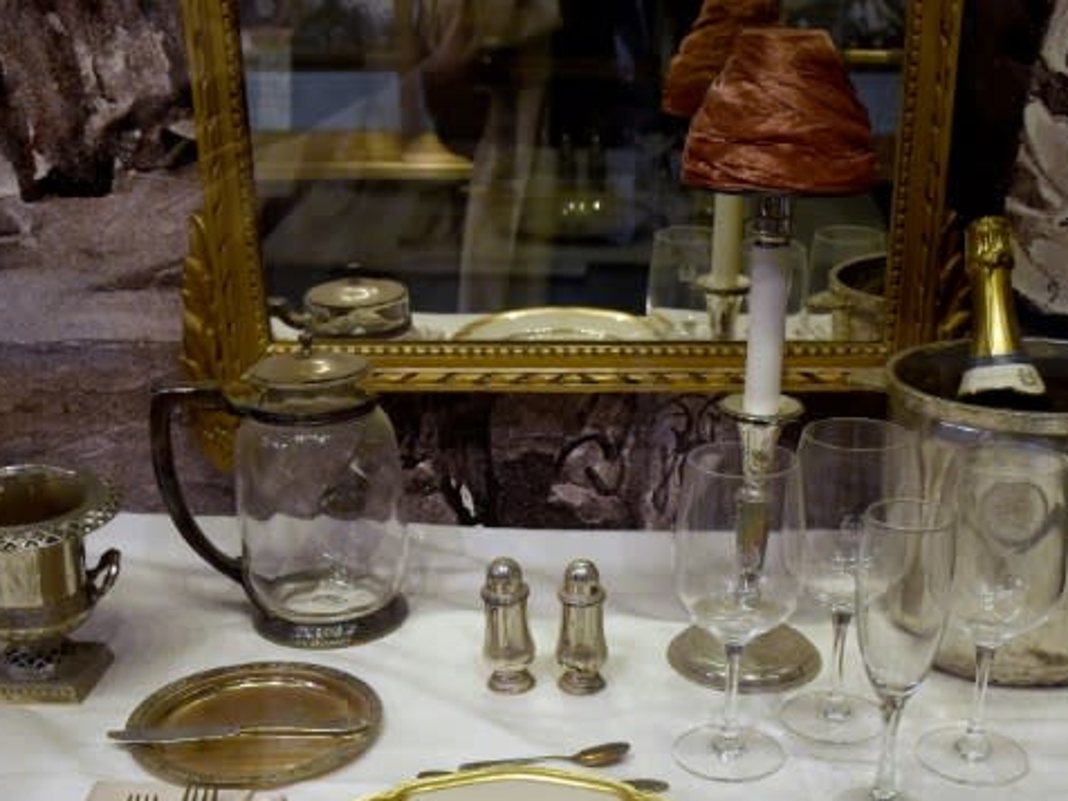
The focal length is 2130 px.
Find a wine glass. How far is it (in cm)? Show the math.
Pixel: (1001, 586)
Edge pixels: (970, 779), (1024, 447)
Span in pixels = √((1024 − 970)² + (779 − 447)²) = 336 px
True span ≈ 21.0 cm
Distance from the camera = focal length × true span ÷ span in pixels = 2130 × 21.0 ÷ 336 = 133.1 cm
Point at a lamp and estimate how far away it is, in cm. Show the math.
Pixel: (772, 162)
Edge pixels: (746, 683), (786, 28)
Span in pixels = √((786 − 746)² + (683 − 28)²) = 656 px
True span ≈ 41.5 cm
Distance from the camera = focal length × true span ÷ span in pixels = 2130 × 41.5 ÷ 656 = 134.7 cm
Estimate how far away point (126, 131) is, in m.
1.545
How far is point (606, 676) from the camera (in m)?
1.436
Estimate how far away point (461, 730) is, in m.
1.370
